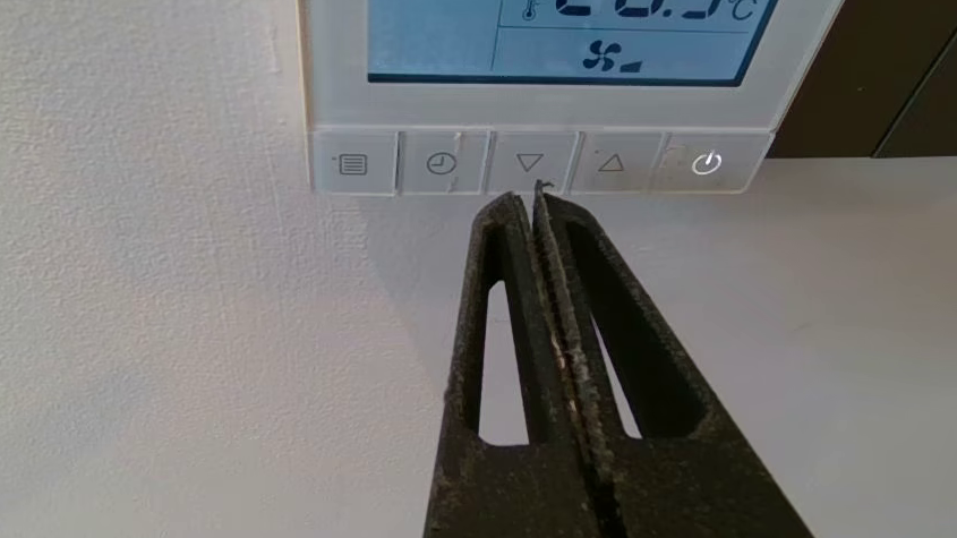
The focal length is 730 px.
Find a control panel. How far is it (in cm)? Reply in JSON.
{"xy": [332, 11], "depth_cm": 10.4}
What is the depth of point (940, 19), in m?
0.127
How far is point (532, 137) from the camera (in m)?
0.124
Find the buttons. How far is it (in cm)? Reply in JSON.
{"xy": [536, 163], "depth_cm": 12.8}
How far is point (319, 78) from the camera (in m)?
0.112
